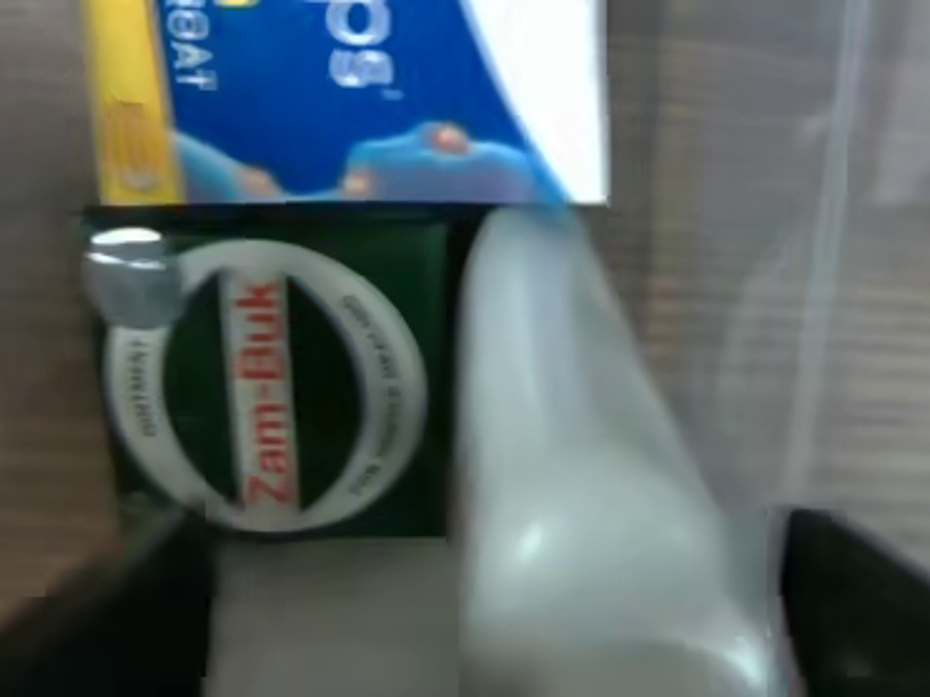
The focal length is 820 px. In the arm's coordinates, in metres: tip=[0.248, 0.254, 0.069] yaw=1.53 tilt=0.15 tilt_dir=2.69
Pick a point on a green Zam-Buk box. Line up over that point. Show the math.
Green Zam-Buk box: pixel (266, 384)
Spot straight below the gripper: (517, 541)
Gap right in the picture: about -0.040 m
Gap up in the picture: about -0.002 m
Picture right, in the arm's axes = (cos(yaw), sin(yaw)) = (cos(1.53), sin(1.53)) = (0.041, 0.999)
Picture up, in the arm's axes = (-sin(yaw), cos(yaw)) = (-0.999, 0.041)
Move = gap right * picture right + gap up * picture up = -0.040 * (0.041, 0.999) + (-0.002) * (-0.999, 0.041) = (0.000, -0.040) m
Target = tip + move = (0.248, 0.254) + (0.000, -0.040) = (0.248, 0.214) m
Length of the move = sqrt(0.000^2 + (-0.040)^2) = 0.040 m
Lined up to begin with (within 0.02 m)? 0.040 >= 0.02, so no
